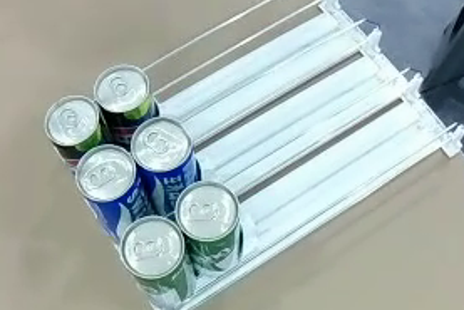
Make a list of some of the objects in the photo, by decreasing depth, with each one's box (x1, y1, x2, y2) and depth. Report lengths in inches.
- green soda can: [94, 65, 159, 149]; 21.0 in
- black and green can: [45, 96, 106, 171]; 20.9 in
- blue soda can: [131, 117, 201, 216]; 19.7 in
- blue soda can: [75, 144, 154, 240]; 19.4 in
- black and green can: [176, 181, 243, 273]; 19.0 in

